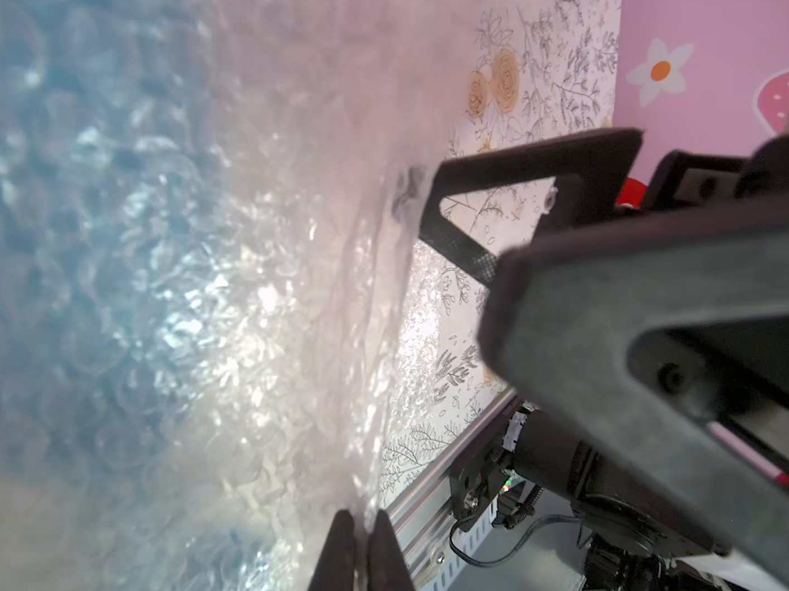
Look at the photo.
The gap from the gripper tips to the metal rail at x=429, y=508 is around 23 centimetres.
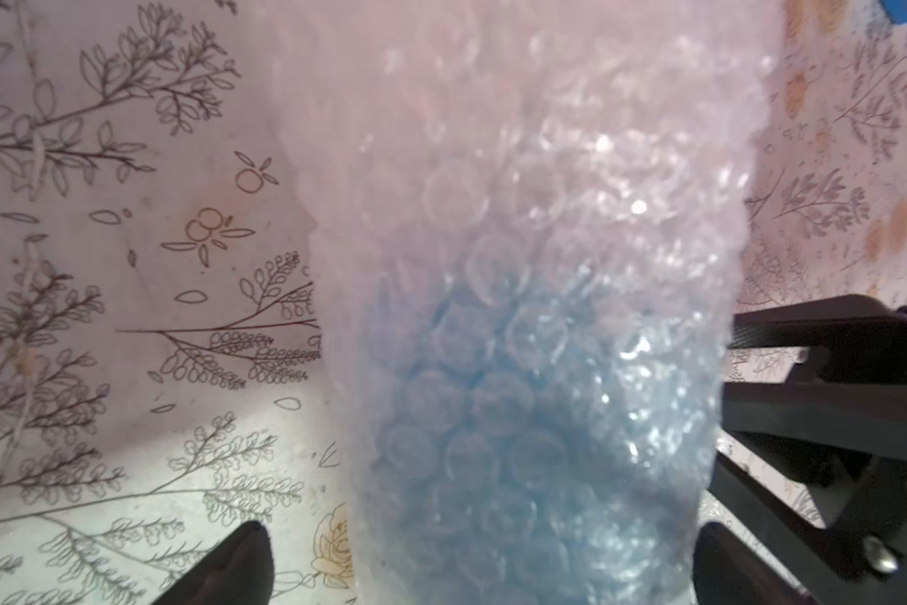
The gap from the gripper tips to the bubble wrap at x=520, y=141 is around 8 centimetres.
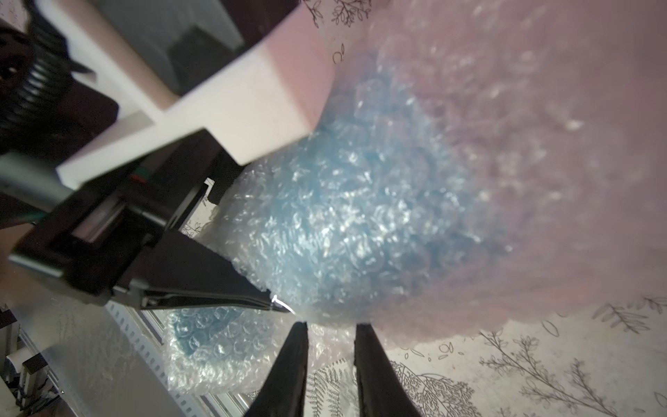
The gap from the gripper tips to the bowl at x=360, y=216 is around 6 centimetres.
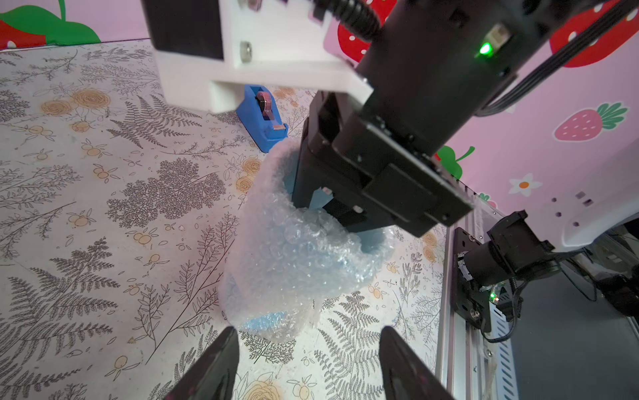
The gap from the gripper tips to the bubble wrap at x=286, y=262 is around 4 centimetres.
